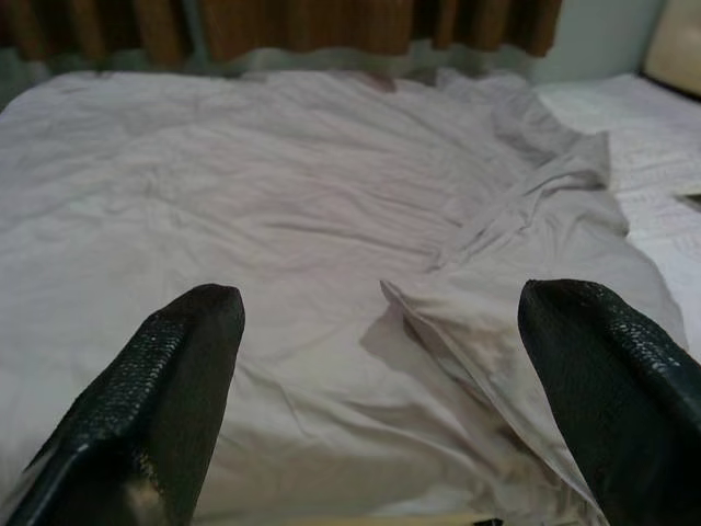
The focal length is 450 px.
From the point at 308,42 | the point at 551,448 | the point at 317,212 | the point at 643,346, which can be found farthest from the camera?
the point at 308,42

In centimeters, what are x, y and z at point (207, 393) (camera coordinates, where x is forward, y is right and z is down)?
(7.8, -2.6, 2.3)

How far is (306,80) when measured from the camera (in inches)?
42.28

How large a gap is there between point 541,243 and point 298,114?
0.599 m

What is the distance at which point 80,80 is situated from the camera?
3.229 feet

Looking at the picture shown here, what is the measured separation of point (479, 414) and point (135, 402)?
438mm

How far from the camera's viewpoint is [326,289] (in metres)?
0.528

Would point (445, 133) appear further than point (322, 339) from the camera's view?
Yes

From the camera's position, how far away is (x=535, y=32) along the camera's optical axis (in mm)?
1103

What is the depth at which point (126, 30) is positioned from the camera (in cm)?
97.0

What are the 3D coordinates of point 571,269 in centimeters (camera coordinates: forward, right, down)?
(50.5, 24.9, 0.8)

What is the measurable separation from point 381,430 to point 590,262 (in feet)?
1.021

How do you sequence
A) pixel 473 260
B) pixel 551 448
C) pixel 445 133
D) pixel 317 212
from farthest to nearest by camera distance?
1. pixel 445 133
2. pixel 317 212
3. pixel 473 260
4. pixel 551 448

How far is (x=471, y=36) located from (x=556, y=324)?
3.947 ft

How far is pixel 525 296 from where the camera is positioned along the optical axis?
0.338 feet

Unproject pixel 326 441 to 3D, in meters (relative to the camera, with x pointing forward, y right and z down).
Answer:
(0.414, -0.025, 0.168)

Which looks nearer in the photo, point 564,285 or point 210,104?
point 564,285

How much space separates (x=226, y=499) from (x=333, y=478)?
0.337 ft

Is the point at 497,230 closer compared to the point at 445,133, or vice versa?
the point at 497,230

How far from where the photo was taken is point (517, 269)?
1.639 ft

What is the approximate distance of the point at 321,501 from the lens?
0.441 metres

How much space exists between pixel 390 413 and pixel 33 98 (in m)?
1.011

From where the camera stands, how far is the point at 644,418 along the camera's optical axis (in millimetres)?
62
